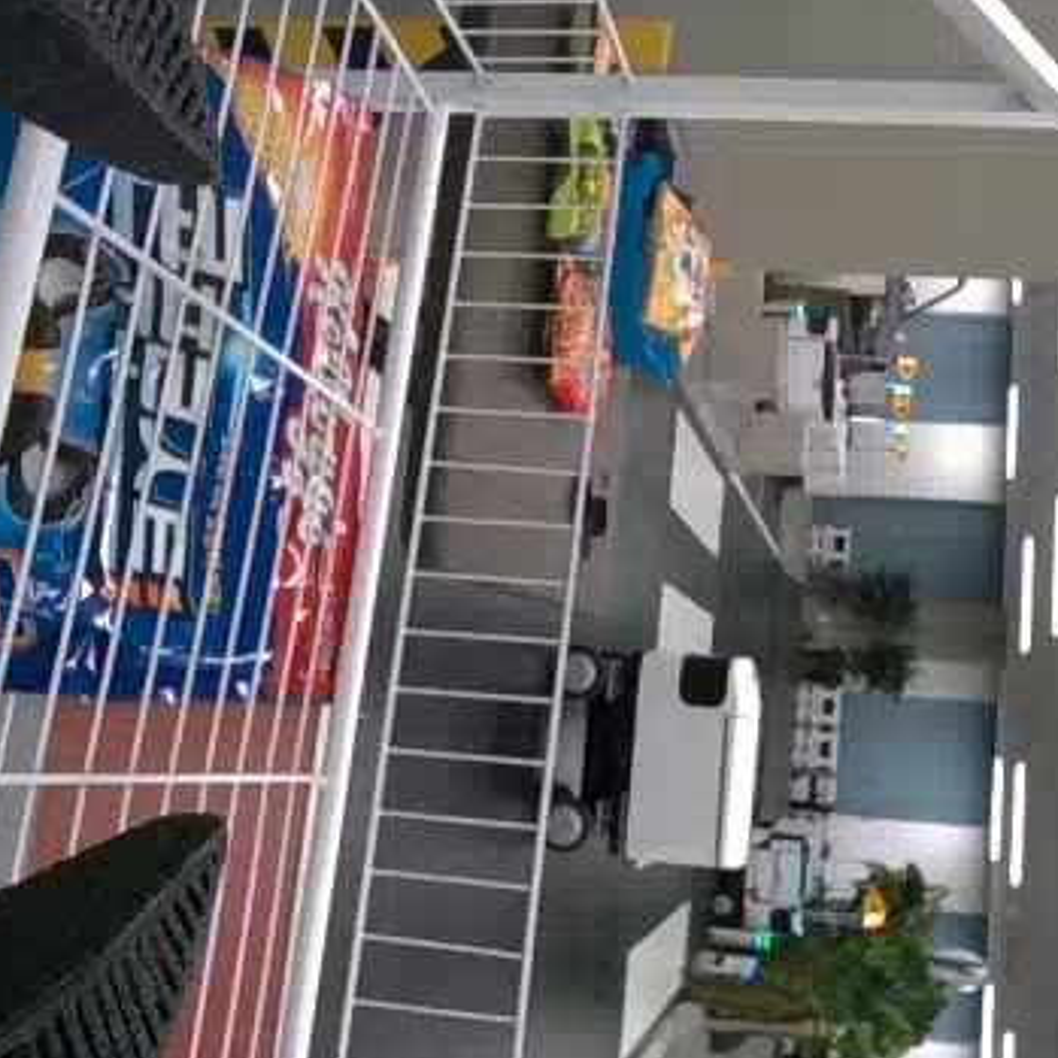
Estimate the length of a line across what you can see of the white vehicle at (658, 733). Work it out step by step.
Real size ≈ 70.0 cm
Edge pixels: (647, 863), (666, 654)
Apparent size = sqrt((666 - 647)^2 + (863 - 654)^2) = 210 px
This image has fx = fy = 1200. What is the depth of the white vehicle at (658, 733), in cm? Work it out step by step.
Distance from the camera = focal length * real size / apparent size = 1200 * 70.0 / 210 = 400.0 cm
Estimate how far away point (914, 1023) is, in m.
6.865
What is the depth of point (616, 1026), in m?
5.278
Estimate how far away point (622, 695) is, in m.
4.163
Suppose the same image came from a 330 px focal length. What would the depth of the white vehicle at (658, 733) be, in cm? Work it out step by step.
Distance from the camera = focal length * real size / apparent size = 330 * 70.0 / 210 = 110.0 cm
